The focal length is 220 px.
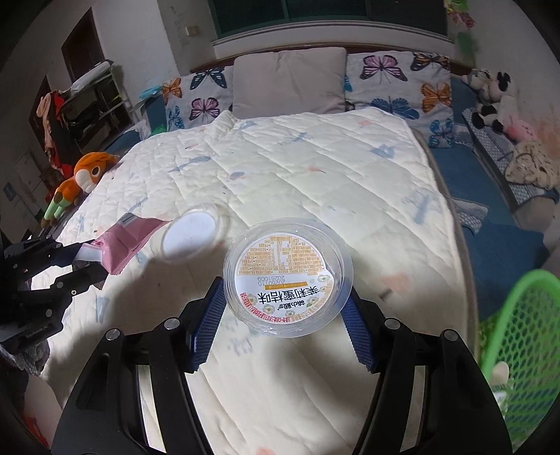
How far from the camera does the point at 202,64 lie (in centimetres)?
133.3

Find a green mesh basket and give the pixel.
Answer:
(521, 350)

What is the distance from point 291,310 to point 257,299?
1.9cm

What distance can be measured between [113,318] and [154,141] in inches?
20.85

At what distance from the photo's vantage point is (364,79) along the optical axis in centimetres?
75.2

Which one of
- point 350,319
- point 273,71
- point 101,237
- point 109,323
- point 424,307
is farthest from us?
point 273,71

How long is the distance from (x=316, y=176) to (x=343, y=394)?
248 mm

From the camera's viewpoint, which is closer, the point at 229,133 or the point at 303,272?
the point at 303,272

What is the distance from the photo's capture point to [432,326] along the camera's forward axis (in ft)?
0.43

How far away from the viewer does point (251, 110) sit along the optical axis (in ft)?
3.20

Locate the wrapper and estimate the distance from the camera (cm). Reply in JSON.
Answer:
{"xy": [129, 242], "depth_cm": 12.7}

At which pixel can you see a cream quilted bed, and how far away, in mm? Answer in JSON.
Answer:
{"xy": [315, 168], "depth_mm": 290}

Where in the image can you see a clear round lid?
(193,238)

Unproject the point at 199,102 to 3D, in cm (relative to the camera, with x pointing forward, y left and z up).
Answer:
(99.6, 45.7, 68.6)

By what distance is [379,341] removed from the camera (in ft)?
0.22

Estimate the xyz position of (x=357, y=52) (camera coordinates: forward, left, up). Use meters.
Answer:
(0.722, -0.356, 0.812)

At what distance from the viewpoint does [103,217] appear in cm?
33.3

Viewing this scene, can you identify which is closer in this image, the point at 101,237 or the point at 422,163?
the point at 101,237

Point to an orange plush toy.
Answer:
(83, 175)

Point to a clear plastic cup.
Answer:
(287, 279)

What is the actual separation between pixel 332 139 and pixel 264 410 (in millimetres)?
373

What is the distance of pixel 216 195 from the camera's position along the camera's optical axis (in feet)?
0.95

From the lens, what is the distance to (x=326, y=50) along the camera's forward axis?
73.2 centimetres
